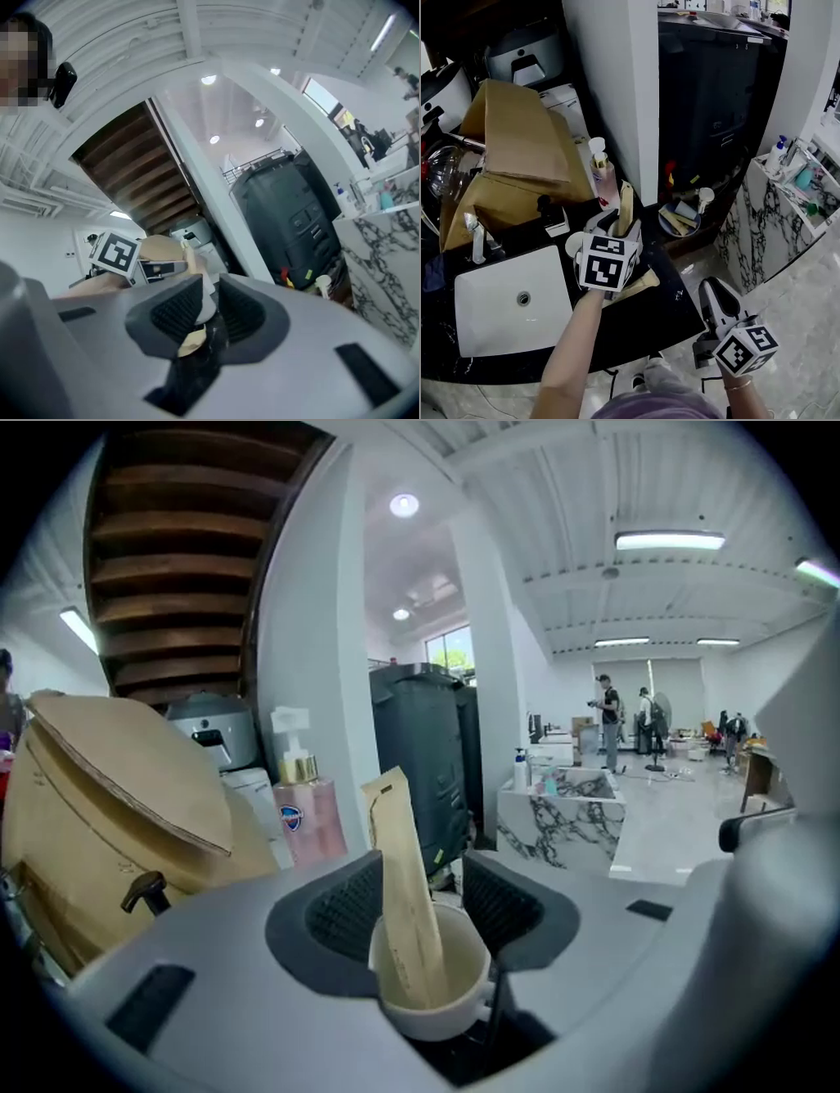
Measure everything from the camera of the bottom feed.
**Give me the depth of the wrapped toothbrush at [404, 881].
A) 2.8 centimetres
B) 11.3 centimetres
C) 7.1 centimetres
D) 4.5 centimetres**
B

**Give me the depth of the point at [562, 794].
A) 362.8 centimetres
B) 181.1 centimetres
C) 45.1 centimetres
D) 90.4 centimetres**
D

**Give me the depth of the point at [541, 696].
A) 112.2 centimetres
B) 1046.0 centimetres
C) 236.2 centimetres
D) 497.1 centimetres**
D

